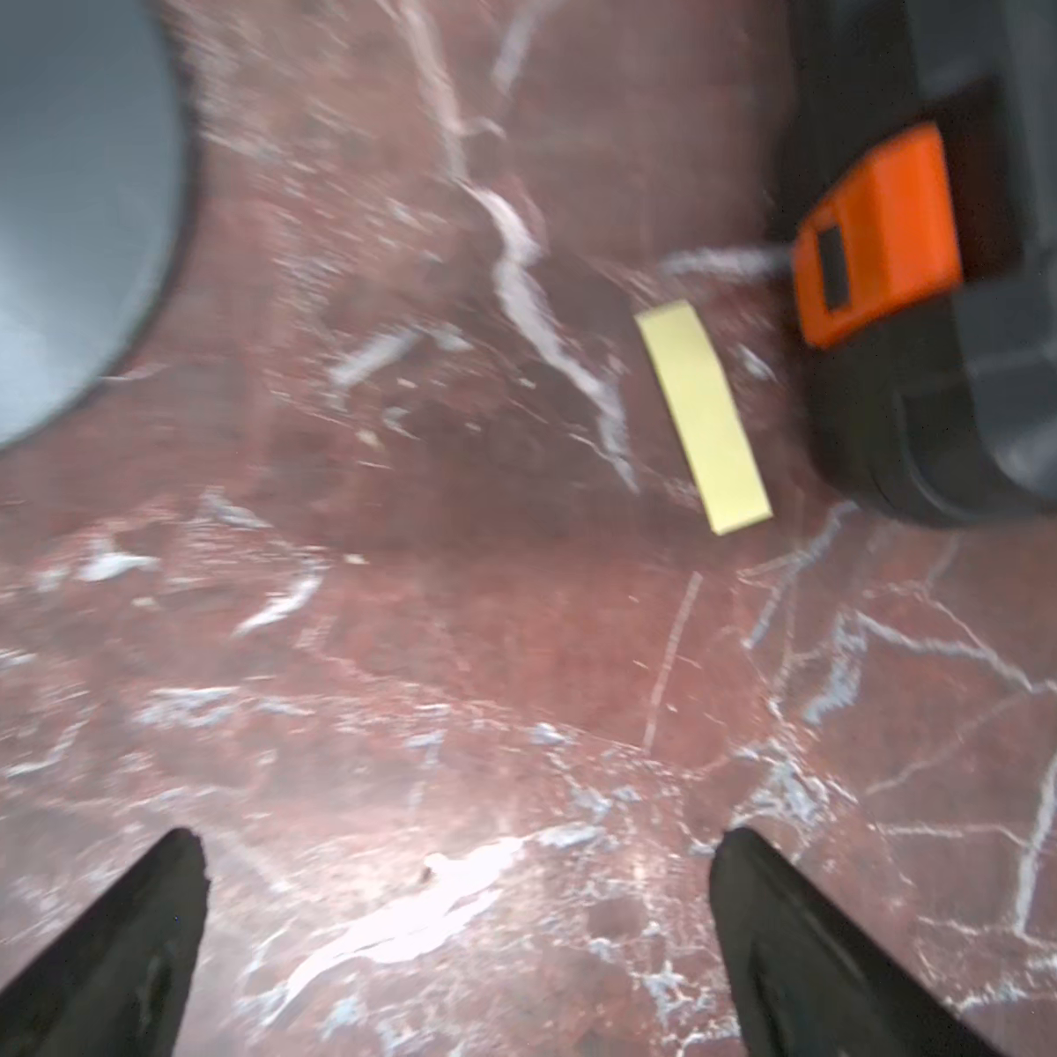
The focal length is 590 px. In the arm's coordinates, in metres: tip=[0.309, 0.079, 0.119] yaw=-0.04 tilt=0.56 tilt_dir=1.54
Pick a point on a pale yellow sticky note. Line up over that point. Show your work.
Pale yellow sticky note: pixel (678, 343)
Where the gripper would land: (461, 709)
Offset right in the image ≈ 0.075 m
Offset up in the image ≈ 0.119 m
Image right, in the arm's axes = (cos(yaw), sin(yaw)) = (cos(-0.04), sin(-0.04)) = (0.999, -0.040)
Image up, in the arm's axes = (-sin(yaw), cos(yaw)) = (0.040, 0.999)
Move = offset right × image right + offset up × image up = 0.075 × (0.999, -0.040) + 0.119 × (0.040, 0.999) = (0.080, 0.116) m
Target = tip + move = (0.309, 0.079) + (0.080, 0.116) = (0.389, 0.195) m
Length of the move = √(0.080² + 0.116²) = 0.141 m
Lined up to begin with (within 0.02 m)? 0.141 ≥ 0.02, so no
